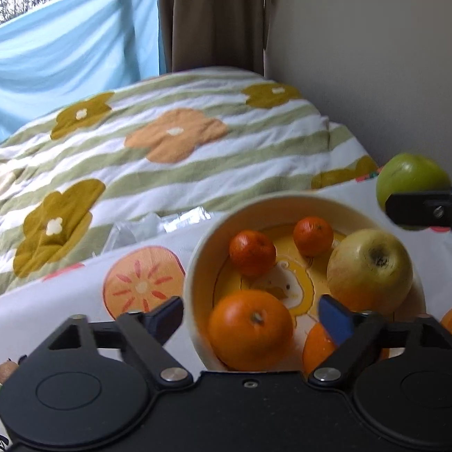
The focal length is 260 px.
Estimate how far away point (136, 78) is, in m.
1.092
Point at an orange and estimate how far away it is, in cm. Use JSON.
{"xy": [250, 330], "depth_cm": 15.3}
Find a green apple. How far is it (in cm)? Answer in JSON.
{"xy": [406, 171], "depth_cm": 13.0}
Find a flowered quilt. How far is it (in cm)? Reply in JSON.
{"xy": [213, 138], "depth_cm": 65.4}
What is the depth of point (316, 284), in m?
0.221
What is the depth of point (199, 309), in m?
0.179
